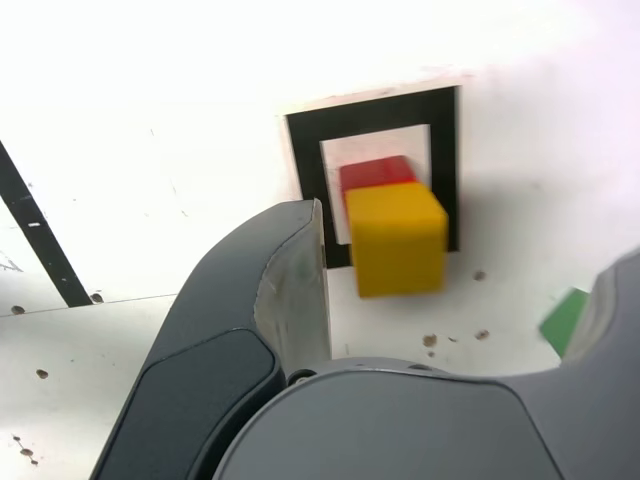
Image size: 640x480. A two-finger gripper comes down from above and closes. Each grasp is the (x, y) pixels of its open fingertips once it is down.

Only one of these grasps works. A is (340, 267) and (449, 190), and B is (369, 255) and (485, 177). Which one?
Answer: A

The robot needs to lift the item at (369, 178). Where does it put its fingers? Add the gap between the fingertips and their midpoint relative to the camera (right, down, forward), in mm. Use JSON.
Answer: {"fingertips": [[326, 234], [451, 220]], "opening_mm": 63, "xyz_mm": [36, -7, 198]}

